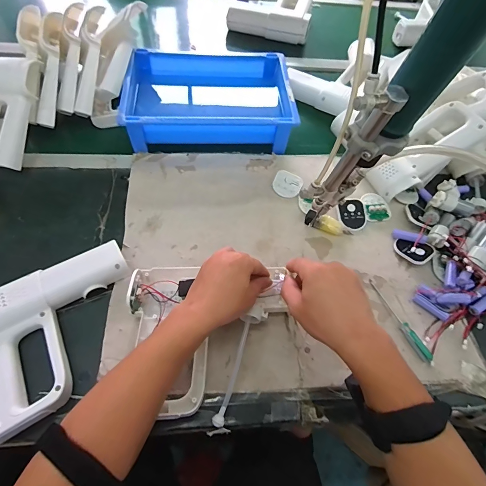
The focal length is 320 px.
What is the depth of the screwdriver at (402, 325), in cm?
45.0
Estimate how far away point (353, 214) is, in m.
0.541
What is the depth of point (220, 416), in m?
0.380
